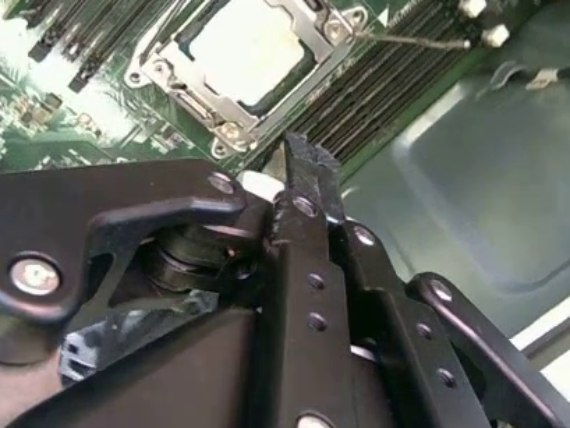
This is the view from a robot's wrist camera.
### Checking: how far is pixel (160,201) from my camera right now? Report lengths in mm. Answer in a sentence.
The camera sees pixel (160,201) at a depth of 96 mm.

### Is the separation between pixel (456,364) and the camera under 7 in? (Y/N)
Y.

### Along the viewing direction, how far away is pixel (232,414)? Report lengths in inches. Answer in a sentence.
Measured from the camera, pixel (232,414) is 2.7 in away.

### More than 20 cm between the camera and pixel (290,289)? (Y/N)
N.

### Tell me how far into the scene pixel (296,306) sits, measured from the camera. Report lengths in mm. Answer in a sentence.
The estimated depth of pixel (296,306) from the camera is 84 mm.

